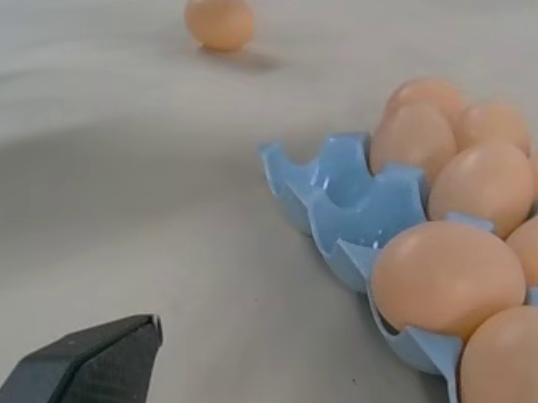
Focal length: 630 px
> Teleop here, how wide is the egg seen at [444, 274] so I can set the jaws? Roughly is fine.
5 cm.
